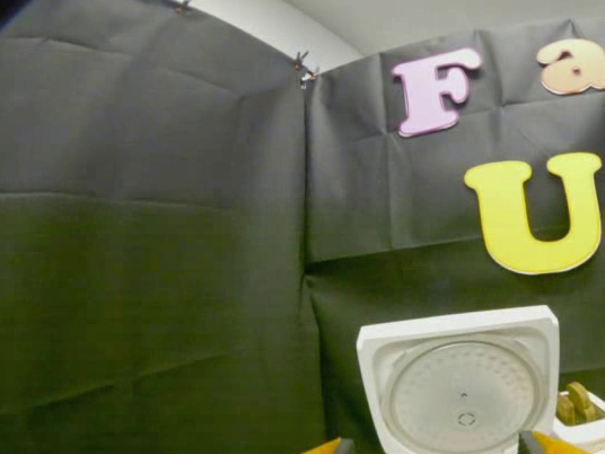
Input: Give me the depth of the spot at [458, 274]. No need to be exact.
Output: About 85 cm
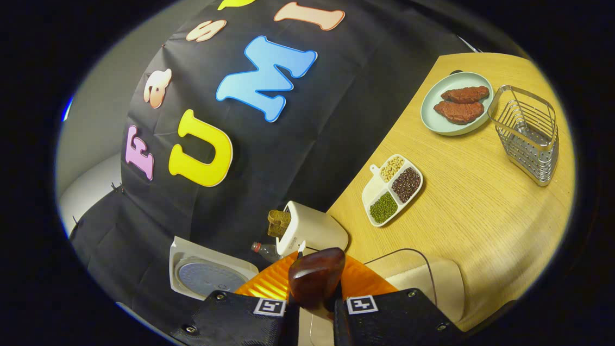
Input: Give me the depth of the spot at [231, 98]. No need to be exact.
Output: About 55 cm
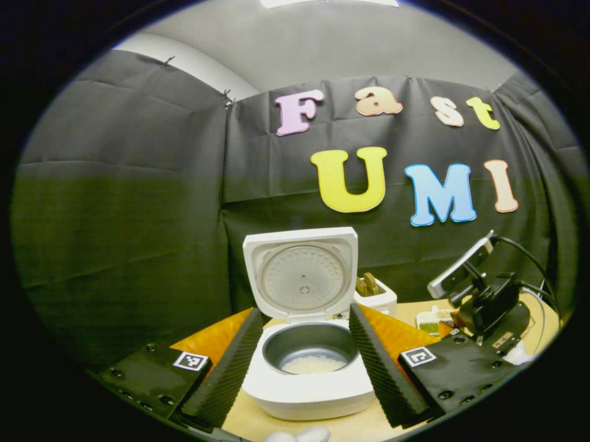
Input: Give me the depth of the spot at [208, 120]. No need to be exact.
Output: About 98 cm
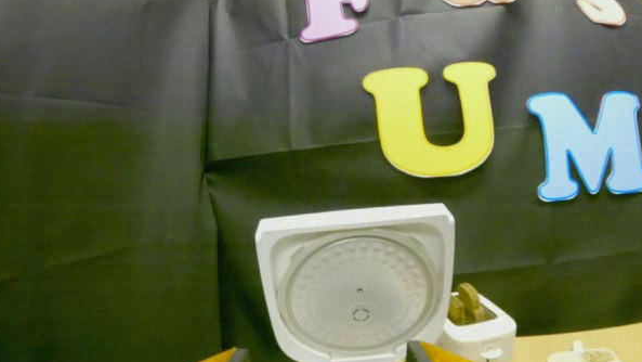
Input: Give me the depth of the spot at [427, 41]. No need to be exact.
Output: About 89 cm
